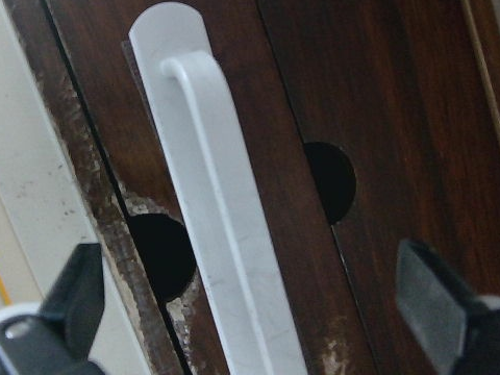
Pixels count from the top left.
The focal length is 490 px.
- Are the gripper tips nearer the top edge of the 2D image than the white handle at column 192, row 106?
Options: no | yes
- no
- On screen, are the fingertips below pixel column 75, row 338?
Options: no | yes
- no
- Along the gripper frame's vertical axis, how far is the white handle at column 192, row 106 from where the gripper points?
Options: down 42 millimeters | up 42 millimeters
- up 42 millimeters
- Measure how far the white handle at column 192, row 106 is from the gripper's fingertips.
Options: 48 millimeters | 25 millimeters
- 48 millimeters
